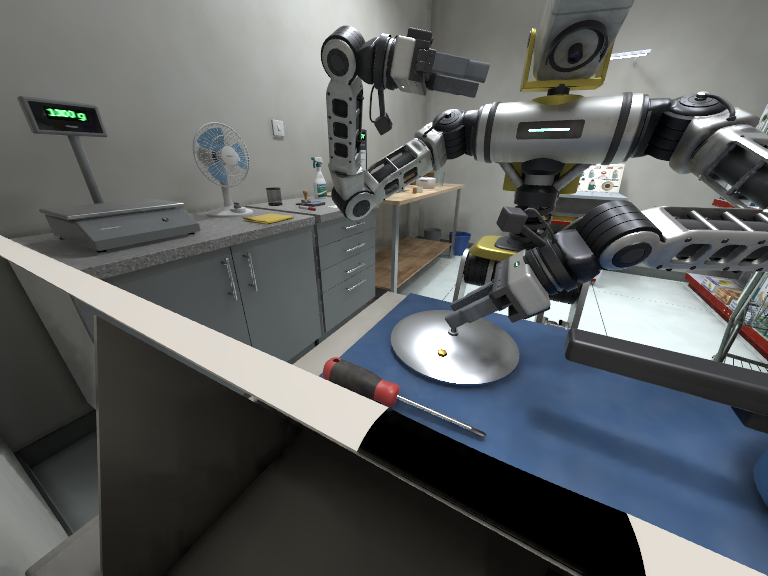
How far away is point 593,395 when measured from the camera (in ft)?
1.176

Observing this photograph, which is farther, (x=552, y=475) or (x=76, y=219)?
(x=76, y=219)

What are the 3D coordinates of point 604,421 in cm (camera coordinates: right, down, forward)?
(25.0, 15.1, 32.3)

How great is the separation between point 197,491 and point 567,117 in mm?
780

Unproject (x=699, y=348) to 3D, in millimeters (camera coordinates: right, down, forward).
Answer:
(2111, 405, 1905)

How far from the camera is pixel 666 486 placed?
0.259 meters

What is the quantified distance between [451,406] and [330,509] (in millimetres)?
165

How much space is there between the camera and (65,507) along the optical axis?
1003 mm

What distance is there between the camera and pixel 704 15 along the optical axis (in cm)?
232.1

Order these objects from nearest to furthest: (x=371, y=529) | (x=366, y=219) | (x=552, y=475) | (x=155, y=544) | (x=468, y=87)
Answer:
(x=155, y=544)
(x=371, y=529)
(x=552, y=475)
(x=468, y=87)
(x=366, y=219)

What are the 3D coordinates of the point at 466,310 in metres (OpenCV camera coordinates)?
(0.113, 0.031, 0.389)

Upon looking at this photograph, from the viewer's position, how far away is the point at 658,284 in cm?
289.8

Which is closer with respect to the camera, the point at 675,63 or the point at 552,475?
the point at 552,475

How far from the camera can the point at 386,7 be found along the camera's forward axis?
2481 millimetres

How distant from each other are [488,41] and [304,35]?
2.278 m

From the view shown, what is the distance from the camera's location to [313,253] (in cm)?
150.4

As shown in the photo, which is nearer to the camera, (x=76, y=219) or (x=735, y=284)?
(x=76, y=219)

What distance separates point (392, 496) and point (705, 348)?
2714 mm

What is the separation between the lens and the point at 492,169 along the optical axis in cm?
345.4

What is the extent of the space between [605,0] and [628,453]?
0.655 m

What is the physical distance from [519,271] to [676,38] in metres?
3.778

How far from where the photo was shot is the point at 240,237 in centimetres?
108.3

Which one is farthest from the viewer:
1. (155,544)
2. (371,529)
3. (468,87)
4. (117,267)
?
(117,267)
